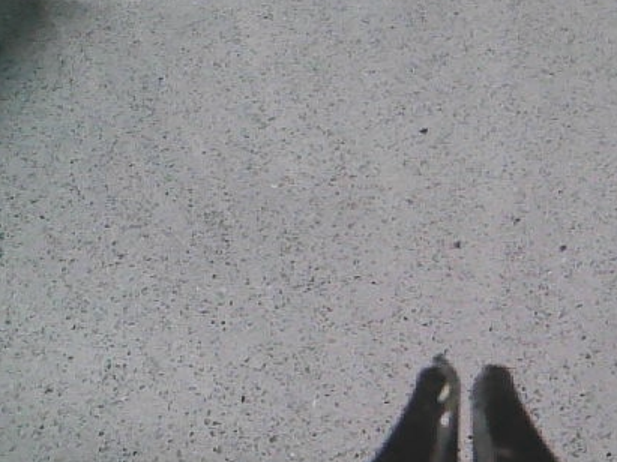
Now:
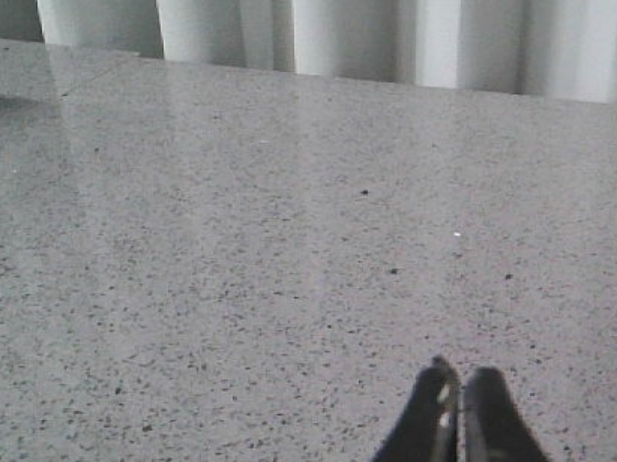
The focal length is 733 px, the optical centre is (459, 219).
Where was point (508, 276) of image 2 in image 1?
[562, 247]
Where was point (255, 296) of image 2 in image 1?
[338, 282]
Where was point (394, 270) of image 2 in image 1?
[457, 243]
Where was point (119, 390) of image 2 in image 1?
[244, 398]
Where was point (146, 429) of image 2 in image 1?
[272, 440]
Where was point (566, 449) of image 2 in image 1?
[608, 455]
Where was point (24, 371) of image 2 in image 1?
[165, 379]
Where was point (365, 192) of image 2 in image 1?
[424, 131]
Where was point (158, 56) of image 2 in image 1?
out of view
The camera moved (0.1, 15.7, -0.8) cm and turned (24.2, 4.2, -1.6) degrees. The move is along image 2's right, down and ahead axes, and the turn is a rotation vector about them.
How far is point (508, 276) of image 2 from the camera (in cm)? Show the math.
Same point in image 1: (562, 247)
Lens distortion: small
Corrected for the turn = (562, 247) rotated by (-24.2, -4.2, 1.6) degrees = (510, 584)
Disparity in y = 584 - 276 = 308 px
Pixels from centre = 584 - 219 = 365 px
Depth = (focal length * move down - pixels from centre * move ahead) / disparity = (733 * 15.7 - 365 * (-0.8)) / 308 = (11508.1 - (-292)) / 308 = 11800.1 / 308 = 38.3 cm
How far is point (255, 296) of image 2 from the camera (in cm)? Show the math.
Same point in image 1: (338, 282)
Lens distortion: small
Corrected for the turn = (338, 282) rotated by (-24.2, -4.2, 1.6) degrees = (253, 626)
Disparity in y = 626 - 296 = 330 px
Pixels from centre = 626 - 219 = 407 px
Depth = (focal length * move down - pixels from centre * move ahead) / disparity = (733 * 15.7 - 407 * (-0.8)) / 330 = (11508.1 - (-325.6)) / 330 = 11833.7 / 330 = 35.9 cm
